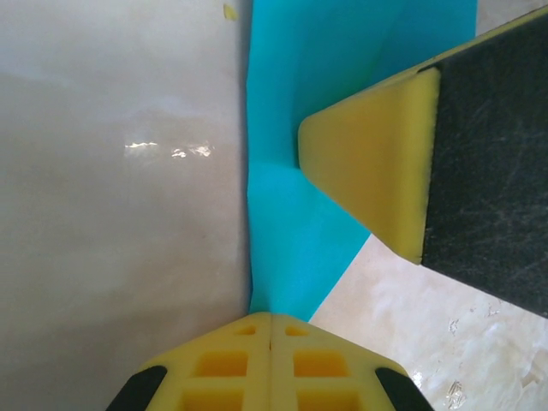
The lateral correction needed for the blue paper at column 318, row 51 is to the right.
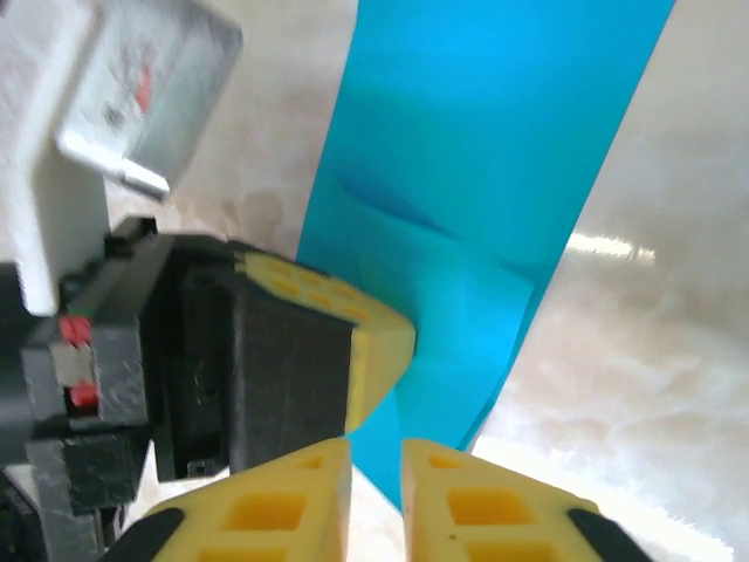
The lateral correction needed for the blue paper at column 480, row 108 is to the right.
